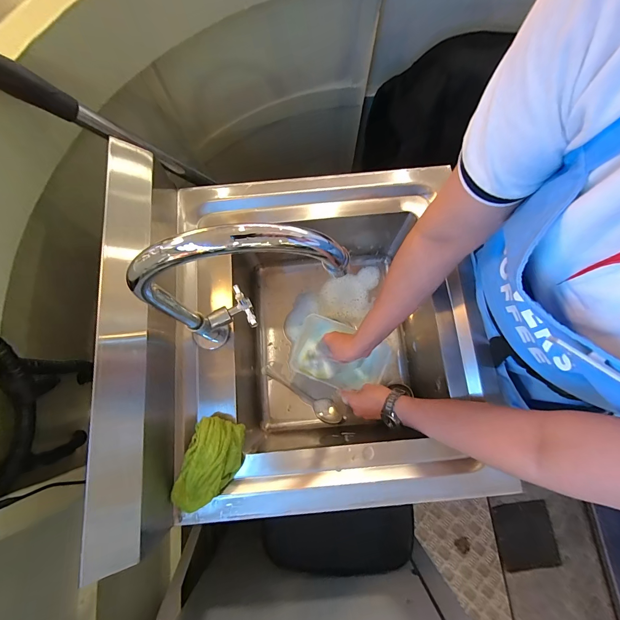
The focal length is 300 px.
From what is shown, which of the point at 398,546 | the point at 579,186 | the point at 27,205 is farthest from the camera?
the point at 398,546

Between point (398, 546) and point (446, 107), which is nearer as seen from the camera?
point (446, 107)

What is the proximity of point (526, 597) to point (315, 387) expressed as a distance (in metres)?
1.207

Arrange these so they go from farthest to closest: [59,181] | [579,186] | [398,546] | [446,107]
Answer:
[398,546]
[446,107]
[59,181]
[579,186]

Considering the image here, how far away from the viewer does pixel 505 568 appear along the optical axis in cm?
108.2

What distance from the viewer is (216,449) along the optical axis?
1.271 ft

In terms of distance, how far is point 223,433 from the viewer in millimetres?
397

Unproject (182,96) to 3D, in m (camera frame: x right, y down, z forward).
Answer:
(-0.229, -0.386, 0.545)

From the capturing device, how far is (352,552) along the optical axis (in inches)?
28.70

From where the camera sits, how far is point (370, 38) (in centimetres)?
61.8

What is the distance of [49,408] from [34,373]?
0.094m

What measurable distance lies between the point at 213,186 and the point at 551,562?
1625mm

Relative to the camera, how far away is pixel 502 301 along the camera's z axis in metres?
0.351

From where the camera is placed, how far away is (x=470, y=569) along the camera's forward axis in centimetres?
108.2

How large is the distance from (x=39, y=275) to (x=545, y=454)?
2.363 feet

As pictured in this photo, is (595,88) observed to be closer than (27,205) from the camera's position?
Yes

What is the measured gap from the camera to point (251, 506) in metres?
0.404

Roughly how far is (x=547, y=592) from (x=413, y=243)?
1450mm

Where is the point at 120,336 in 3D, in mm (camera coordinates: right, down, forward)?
(-271, 38, 431)

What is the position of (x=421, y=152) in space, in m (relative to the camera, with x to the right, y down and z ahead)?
(0.234, -0.332, 0.636)

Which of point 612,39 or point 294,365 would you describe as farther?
point 294,365

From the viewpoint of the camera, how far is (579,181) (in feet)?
0.641

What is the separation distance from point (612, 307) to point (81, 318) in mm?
720
